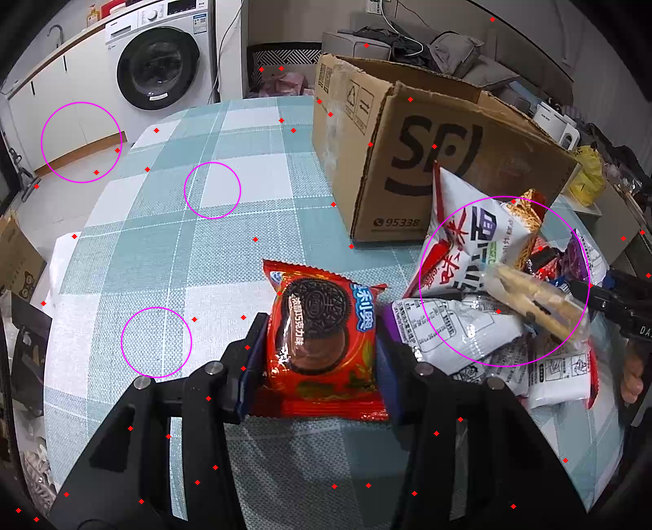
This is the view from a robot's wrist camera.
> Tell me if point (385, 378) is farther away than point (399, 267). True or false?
false
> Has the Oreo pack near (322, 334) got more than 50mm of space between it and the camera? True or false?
true
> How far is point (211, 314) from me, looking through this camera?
About 157mm from the camera.
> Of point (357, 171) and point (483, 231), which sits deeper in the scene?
Probably point (357, 171).
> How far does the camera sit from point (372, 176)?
Roughly 150mm.
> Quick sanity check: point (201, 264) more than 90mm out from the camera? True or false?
true
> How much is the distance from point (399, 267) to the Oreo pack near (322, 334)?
roughly 114mm
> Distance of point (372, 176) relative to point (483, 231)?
My estimate is 77mm.
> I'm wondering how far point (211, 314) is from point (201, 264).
~46mm
